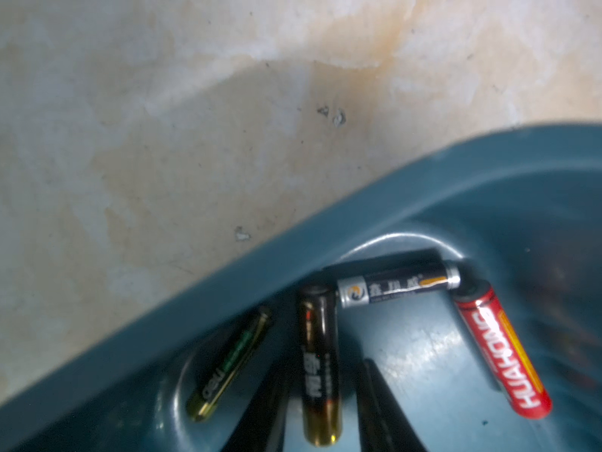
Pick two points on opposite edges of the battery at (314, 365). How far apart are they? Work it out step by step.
Real size ≈ 1.2 cm
Edge pixels: (302, 366), (337, 365)
Size in the image = √((337 − 302)² + (366 − 365)²) = 35 px
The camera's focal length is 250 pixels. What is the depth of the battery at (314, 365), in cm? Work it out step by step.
Distance = focal length × real size / size in the image = 250 × 1.2 / 35 = 8.6 cm
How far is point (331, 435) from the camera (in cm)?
9.1
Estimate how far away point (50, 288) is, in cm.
9.5
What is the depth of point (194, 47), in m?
0.09
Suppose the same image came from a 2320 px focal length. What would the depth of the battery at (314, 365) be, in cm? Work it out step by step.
Distance = focal length × real size / size in the image = 2320 × 1.2 / 35 = 79.5 cm
